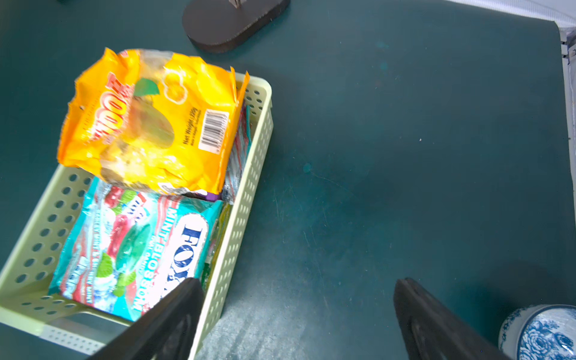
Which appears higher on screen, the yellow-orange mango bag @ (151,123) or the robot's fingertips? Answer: The yellow-orange mango bag @ (151,123) is higher in the photo.
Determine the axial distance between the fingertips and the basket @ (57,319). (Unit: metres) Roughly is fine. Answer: About 0.05 metres, forward only.
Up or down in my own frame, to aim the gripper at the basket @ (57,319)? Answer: Shift down.
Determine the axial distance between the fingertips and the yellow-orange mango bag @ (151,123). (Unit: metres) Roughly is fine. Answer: About 0.14 metres, forward only.
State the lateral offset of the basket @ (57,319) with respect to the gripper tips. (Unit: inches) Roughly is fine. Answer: 9 inches to the left, approximately.
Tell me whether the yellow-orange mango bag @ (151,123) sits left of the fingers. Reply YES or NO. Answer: YES.
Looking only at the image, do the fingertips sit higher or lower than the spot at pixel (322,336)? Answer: In the image, the fingertips appear higher than the spot at pixel (322,336).
